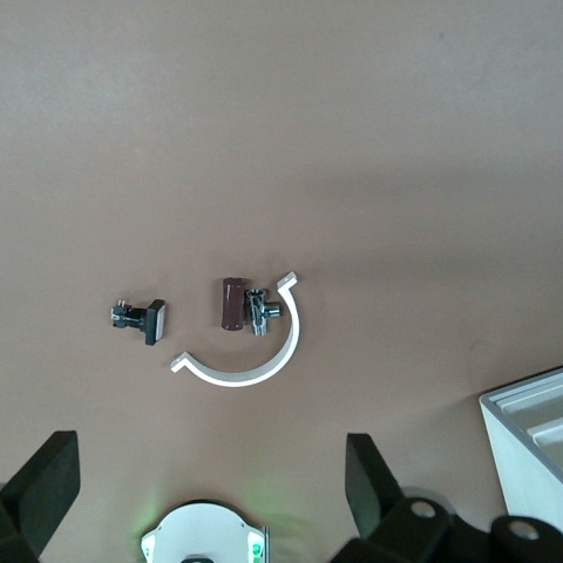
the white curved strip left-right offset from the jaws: Right 3 cm
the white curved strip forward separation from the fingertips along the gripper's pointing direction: 43 cm
